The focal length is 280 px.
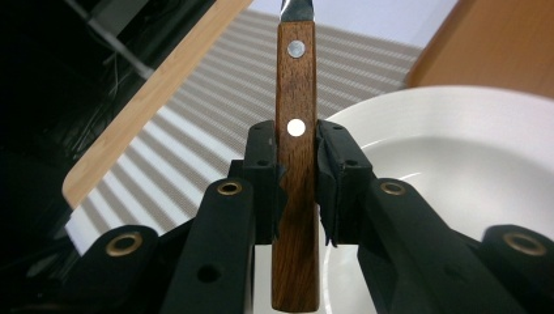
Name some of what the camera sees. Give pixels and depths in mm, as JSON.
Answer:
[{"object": "plate", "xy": [457, 162], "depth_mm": 165}, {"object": "wooden handle", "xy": [294, 162], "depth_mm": 103}]

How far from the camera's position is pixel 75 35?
51.37 inches

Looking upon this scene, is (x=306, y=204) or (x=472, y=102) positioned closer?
(x=306, y=204)

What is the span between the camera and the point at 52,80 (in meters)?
1.344

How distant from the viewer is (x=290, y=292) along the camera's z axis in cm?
9.6

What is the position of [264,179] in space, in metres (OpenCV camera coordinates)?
(-0.004, 0.006, 0.081)

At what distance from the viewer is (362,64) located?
24.1 cm

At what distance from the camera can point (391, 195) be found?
7.3 centimetres

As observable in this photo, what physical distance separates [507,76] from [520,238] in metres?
0.174

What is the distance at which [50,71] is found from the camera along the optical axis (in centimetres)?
131.6

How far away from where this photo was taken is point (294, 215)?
100mm

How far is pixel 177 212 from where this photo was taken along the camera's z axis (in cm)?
24.6

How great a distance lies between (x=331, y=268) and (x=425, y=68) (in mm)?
157

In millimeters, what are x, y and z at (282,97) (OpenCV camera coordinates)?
(2, -23, 108)

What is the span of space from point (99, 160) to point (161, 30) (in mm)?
1496

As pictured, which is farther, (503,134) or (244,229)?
(503,134)

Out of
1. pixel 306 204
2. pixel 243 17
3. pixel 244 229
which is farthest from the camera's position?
pixel 243 17

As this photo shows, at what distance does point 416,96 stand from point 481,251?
0.130 metres
